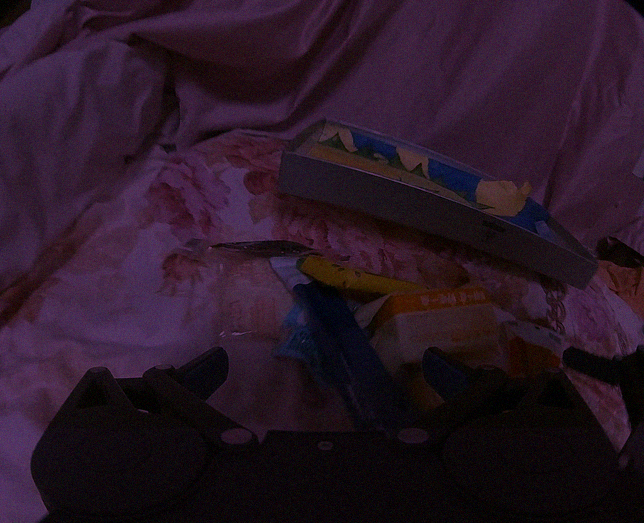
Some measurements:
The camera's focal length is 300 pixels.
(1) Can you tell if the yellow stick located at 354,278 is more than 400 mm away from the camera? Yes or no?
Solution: no
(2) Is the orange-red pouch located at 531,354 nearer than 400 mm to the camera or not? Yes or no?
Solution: yes
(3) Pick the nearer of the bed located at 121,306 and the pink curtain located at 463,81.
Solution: the bed
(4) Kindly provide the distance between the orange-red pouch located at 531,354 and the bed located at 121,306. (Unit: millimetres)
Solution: 366 mm
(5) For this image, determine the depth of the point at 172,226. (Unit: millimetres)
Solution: 262 mm
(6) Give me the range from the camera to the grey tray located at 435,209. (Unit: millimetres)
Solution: 226 mm
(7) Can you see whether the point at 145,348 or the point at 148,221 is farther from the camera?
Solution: the point at 148,221
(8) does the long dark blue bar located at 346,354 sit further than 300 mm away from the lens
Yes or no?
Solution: no
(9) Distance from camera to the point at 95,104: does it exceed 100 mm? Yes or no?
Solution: yes
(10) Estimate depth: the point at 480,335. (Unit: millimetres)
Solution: 206 mm
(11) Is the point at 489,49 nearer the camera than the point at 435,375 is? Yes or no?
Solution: no
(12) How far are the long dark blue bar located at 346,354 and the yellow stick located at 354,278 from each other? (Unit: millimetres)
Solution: 51 mm
